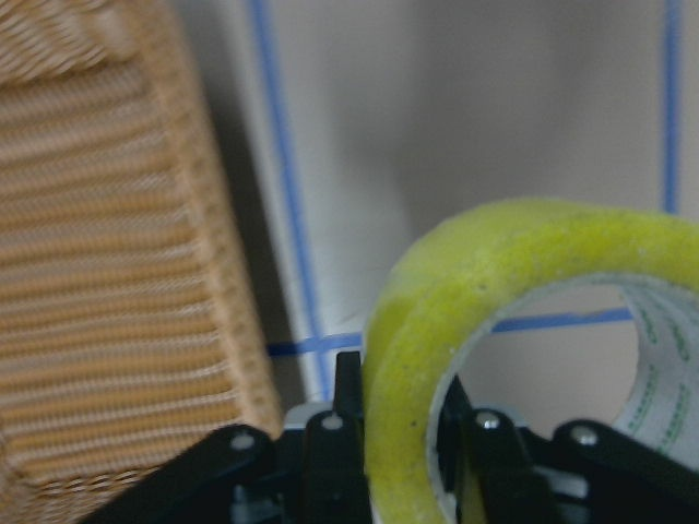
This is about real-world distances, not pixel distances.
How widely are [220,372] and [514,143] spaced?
24.3cm

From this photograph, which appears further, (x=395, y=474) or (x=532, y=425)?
(x=532, y=425)

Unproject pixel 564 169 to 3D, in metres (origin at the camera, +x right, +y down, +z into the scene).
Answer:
(0.129, -0.057, 0.322)

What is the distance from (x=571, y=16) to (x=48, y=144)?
1.057ft

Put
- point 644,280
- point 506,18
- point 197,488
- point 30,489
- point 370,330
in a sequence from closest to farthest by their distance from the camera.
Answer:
point 197,488, point 644,280, point 370,330, point 506,18, point 30,489

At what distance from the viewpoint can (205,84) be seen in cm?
30.3

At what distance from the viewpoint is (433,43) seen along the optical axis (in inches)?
11.80

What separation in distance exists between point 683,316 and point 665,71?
8.76 inches

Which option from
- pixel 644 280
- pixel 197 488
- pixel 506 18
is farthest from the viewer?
pixel 506 18

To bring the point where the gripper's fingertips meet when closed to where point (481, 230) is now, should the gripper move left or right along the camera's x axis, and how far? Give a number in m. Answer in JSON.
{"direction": "right", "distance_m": 0.019}

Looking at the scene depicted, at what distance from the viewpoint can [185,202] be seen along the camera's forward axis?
0.32 m

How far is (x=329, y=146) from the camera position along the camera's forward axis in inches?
12.38

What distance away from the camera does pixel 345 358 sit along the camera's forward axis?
0.15 meters

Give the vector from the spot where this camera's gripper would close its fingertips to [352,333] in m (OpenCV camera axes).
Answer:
(-0.016, 0.011, 0.189)

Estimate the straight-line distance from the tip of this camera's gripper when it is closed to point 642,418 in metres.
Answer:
0.09

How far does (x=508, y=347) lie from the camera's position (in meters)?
0.35

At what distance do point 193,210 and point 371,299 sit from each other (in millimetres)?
127

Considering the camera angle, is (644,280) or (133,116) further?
(133,116)

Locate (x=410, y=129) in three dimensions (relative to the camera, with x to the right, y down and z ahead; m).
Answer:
(0.032, -0.080, 0.312)

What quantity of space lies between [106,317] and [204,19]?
7.80 inches

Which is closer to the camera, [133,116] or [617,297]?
[133,116]

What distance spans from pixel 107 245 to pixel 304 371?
153 millimetres

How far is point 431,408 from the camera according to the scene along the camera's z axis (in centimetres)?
11.9

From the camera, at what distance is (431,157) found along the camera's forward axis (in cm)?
31.8

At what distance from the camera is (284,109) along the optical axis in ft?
1.01

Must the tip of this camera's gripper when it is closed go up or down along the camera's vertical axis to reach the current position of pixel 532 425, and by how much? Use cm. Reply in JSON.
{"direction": "down", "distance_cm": 8.1}

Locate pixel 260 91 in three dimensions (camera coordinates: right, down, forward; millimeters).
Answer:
(-59, -101, 305)
